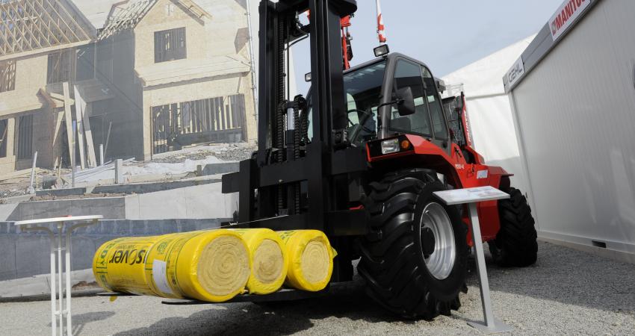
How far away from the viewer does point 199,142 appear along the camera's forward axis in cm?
1362

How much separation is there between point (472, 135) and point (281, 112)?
26.0ft

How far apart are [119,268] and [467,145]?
14.1ft

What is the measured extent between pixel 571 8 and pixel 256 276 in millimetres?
5646

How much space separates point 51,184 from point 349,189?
13515 millimetres

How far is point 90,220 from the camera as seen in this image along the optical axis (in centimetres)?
305

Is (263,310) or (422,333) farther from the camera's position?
(263,310)

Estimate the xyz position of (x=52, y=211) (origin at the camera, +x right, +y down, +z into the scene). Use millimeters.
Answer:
(-7717, 1273, 11211)

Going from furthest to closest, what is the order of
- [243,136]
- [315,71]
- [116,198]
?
[243,136] > [116,198] > [315,71]

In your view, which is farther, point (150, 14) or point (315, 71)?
point (150, 14)

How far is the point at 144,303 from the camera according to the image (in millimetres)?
4961

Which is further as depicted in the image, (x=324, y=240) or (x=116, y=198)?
(x=116, y=198)

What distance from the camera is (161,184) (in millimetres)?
12070

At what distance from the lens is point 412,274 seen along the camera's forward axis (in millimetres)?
2691

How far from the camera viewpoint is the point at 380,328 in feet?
9.07

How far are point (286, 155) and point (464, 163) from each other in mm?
2160

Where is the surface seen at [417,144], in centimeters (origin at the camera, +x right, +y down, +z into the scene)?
(79, -19, 303)

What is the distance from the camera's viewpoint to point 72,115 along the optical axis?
13.7 metres

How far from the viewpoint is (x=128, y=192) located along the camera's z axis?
39.6 feet

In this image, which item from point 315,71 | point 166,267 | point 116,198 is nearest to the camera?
point 166,267

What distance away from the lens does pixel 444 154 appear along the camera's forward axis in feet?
11.7

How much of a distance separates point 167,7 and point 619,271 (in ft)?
51.0

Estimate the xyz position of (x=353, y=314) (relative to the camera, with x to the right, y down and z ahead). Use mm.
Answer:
(306, 1242, 3254)
